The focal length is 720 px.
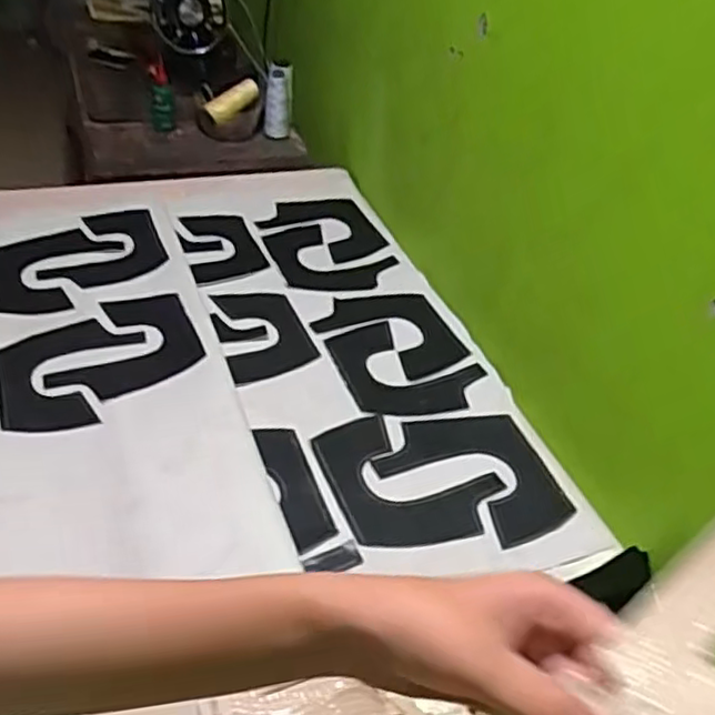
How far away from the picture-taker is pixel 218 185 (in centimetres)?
127.7

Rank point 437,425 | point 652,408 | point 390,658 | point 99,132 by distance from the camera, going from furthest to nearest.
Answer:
1. point 99,132
2. point 437,425
3. point 652,408
4. point 390,658

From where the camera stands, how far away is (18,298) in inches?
38.14

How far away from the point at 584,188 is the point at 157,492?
511 mm

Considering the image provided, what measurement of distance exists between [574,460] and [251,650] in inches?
23.72

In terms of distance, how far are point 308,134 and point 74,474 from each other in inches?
41.04

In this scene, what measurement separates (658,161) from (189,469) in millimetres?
509

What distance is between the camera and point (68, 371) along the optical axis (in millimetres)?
847

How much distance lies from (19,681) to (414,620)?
179 millimetres

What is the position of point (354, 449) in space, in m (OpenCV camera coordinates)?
(-0.005, 0.106, 0.801)

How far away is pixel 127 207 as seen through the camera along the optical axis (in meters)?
1.170

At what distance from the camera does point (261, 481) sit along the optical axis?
73.6 centimetres

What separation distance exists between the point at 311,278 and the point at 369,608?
2.737 feet

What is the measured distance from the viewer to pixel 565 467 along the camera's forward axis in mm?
827

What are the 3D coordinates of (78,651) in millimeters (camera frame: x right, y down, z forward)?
(-121, 128, 296)

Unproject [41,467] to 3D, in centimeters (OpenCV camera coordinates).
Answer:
(-32.8, 11.7, 73.0)

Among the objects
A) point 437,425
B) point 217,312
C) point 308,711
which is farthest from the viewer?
point 217,312

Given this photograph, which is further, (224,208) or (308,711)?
(224,208)

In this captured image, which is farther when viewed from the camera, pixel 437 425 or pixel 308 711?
pixel 437 425

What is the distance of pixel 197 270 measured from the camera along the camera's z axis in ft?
3.541

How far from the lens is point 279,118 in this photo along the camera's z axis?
1436 millimetres

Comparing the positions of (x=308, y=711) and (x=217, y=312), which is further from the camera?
(x=217, y=312)

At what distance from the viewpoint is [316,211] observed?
3.998ft
